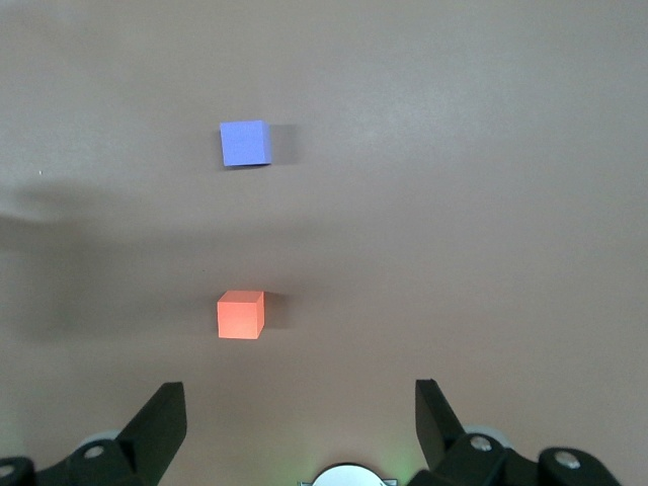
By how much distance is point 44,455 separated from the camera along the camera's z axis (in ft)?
2.48

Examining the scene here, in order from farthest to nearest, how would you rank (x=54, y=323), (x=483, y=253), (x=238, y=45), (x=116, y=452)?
(x=54, y=323), (x=483, y=253), (x=238, y=45), (x=116, y=452)

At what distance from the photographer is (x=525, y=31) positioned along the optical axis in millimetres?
558

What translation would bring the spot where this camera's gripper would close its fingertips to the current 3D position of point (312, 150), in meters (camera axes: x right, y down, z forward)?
(-0.011, -0.206, 0.444)

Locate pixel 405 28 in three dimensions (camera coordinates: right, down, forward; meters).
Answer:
(0.114, -0.313, 0.564)

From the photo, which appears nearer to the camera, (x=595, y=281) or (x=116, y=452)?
(x=116, y=452)

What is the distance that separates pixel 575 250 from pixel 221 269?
58.0 cm

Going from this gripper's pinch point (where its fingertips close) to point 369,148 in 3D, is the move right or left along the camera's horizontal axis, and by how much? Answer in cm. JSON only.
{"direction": "right", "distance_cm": 7.6}

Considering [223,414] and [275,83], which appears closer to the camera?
[275,83]

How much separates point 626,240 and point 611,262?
4.1 cm

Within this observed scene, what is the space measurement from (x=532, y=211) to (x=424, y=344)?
280 millimetres

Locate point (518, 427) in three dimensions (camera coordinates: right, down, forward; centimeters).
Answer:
(34.8, 33.1, 70.2)

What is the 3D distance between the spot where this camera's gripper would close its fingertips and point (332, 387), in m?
0.57

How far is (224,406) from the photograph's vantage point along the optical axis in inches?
28.22

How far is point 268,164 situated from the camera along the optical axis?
61.5 centimetres

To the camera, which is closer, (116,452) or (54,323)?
(116,452)

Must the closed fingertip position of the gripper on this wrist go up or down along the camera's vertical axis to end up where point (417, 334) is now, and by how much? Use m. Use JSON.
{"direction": "down", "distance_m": 0.094}

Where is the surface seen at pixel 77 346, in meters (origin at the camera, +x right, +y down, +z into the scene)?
(-0.450, 0.185, 0.702)

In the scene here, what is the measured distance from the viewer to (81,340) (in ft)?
2.29

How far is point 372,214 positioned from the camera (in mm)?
627

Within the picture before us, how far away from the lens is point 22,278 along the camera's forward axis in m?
0.68

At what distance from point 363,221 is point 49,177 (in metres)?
0.52

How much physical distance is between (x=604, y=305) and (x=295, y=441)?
592 millimetres

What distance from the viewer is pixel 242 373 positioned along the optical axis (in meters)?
0.70

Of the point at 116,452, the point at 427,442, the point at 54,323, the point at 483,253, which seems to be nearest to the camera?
the point at 116,452

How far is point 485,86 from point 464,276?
11.63 inches

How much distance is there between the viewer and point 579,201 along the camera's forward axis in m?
0.61
